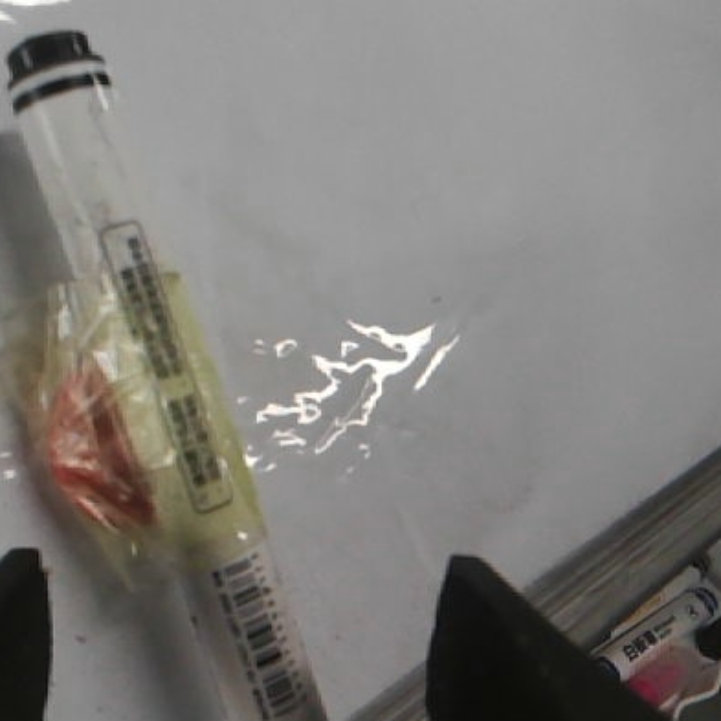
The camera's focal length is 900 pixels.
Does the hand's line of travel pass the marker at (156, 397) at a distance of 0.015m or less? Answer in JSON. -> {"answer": false}
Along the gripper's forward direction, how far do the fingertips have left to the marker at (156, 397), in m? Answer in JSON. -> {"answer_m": 0.019}
